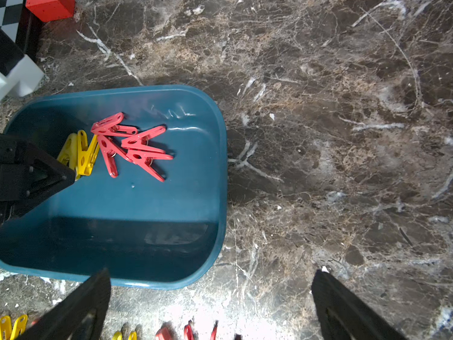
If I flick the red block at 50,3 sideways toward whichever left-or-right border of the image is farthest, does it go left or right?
right

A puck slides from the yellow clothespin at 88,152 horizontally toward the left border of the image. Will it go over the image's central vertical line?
no

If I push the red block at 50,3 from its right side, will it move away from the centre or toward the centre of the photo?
away from the centre

